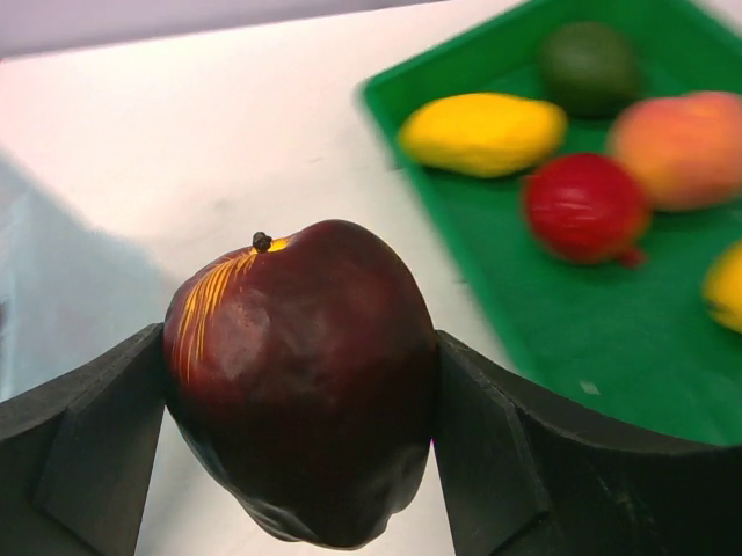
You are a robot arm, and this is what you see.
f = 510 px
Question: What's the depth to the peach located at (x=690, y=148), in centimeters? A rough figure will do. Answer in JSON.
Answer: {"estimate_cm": 31}

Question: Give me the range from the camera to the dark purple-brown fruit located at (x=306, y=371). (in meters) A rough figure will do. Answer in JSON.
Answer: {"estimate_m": 0.11}

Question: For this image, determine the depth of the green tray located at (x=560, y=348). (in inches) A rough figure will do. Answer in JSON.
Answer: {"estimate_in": 14}

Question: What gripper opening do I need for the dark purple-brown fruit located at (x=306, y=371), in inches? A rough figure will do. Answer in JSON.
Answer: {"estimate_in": 3}

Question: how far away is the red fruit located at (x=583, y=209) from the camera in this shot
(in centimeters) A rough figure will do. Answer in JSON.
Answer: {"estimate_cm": 31}

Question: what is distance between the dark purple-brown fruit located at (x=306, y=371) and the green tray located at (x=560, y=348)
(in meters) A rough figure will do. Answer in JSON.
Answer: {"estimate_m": 0.30}

